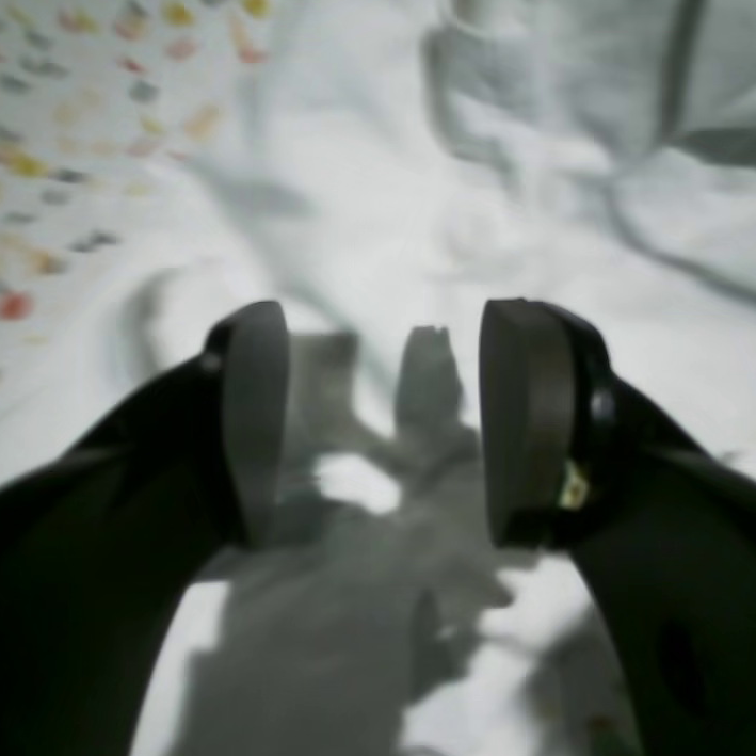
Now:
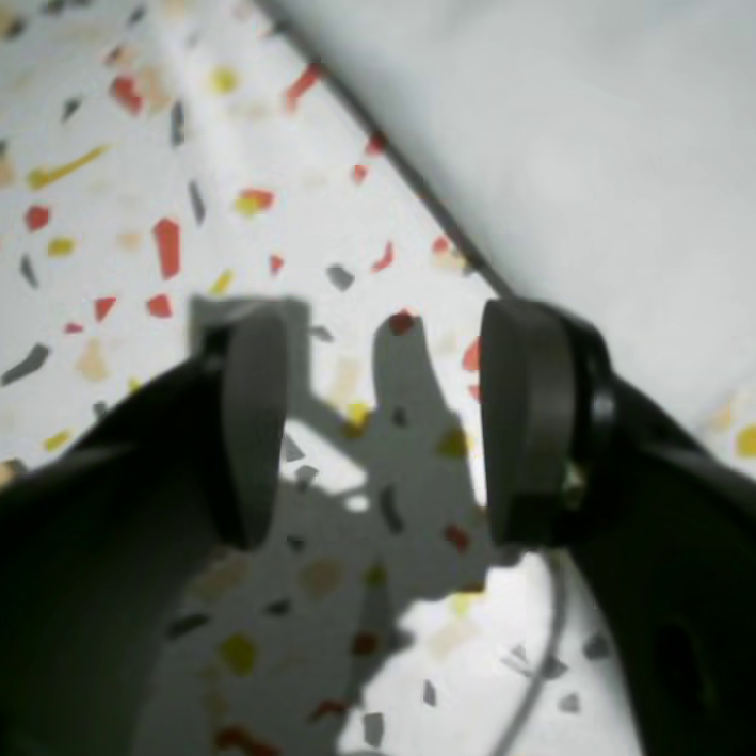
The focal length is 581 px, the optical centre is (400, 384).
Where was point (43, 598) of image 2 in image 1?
on the gripper
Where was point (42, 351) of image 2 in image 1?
hidden
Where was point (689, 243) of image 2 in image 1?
hidden
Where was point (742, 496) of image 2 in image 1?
on the gripper
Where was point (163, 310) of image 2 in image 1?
hidden
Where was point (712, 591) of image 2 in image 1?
on the gripper
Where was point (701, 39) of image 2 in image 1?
[647, 228]
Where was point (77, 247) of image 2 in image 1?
hidden
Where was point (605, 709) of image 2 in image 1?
out of view
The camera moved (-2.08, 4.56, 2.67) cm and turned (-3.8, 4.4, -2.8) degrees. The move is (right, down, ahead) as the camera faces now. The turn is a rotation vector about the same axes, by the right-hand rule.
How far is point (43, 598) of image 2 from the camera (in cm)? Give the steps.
Match in image 1: it moves with the camera, so can't triangulate
Depth by eye ≈ 5.8 cm
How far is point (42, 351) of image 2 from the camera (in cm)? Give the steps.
Match in image 1: hidden, so can't triangulate
Depth by eye ≈ 19.7 cm
